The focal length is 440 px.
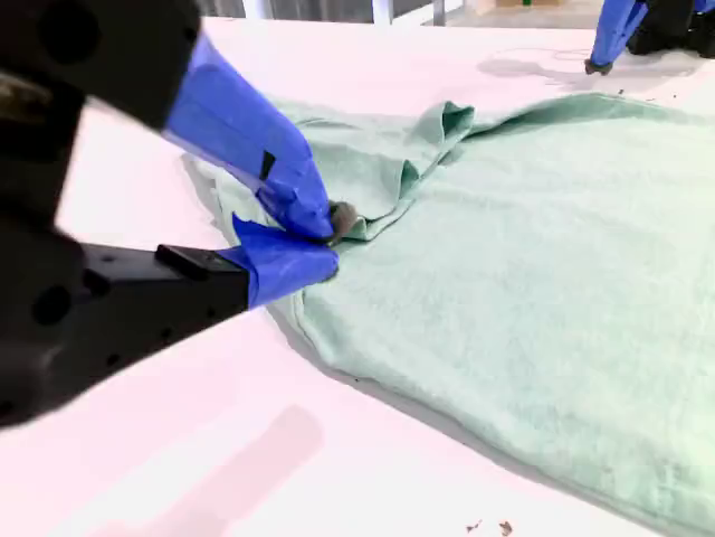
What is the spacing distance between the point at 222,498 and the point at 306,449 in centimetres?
2.2

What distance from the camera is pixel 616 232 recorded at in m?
0.156

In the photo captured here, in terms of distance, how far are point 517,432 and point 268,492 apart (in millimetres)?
60

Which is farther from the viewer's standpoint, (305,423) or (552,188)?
(552,188)

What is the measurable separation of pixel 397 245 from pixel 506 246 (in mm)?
39

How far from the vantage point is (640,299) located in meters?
0.131

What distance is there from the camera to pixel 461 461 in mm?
102

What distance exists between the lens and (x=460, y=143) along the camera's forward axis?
231 millimetres

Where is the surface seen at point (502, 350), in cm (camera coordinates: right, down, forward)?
(3.9, 2.1, 12.1)

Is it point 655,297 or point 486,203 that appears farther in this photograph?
point 486,203

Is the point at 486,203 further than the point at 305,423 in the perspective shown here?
Yes

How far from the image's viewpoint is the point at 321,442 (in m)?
0.110

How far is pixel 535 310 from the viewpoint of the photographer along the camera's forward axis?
131 mm

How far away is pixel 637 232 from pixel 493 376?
0.281 ft

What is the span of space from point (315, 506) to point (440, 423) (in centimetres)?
3.6

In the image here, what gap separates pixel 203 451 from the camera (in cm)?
11.2

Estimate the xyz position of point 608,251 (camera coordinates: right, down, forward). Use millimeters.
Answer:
(84, -8, 149)

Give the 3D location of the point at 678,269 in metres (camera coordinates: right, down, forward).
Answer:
(0.101, -0.002, 0.139)

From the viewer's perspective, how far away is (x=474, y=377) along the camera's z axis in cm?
11.5

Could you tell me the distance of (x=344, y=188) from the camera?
0.195m
